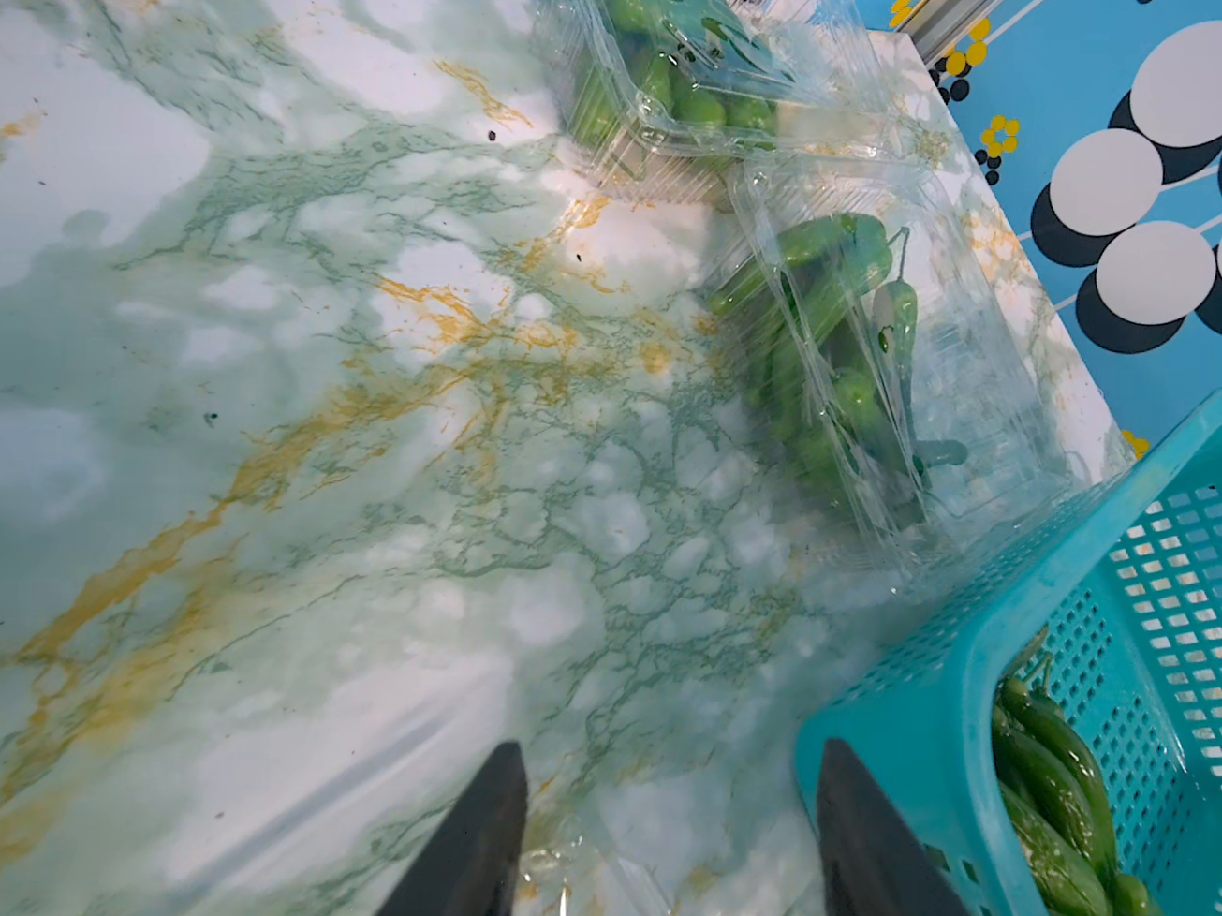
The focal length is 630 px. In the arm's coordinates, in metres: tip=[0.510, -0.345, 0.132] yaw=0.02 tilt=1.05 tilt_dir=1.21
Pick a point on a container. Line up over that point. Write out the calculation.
Container: pixel (708, 51)
Spot straight below the gripper: (449, 767)
Offset right in the picture: about 0.057 m
Offset up in the picture: about 0.263 m
Picture right, in the arm's axes = (cos(yaw), sin(yaw)) = (cos(0.02), sin(0.02)) = (1.000, 0.020)
Picture up, in the arm's axes = (-sin(yaw), cos(yaw)) = (-0.020, 1.000)
Move = offset right * picture right + offset up * picture up = 0.057 * (1.000, 0.020) + 0.263 * (-0.020, 1.000) = (0.052, 0.264) m
New position = tip + move = (0.510, -0.345) + (0.052, 0.264) = (0.562, -0.081) m
Distance to move = sqrt(0.052^2 + 0.264^2) = 0.269 m
Lined up to begin with (within 0.02 m)? 0.269 >= 0.02, so no
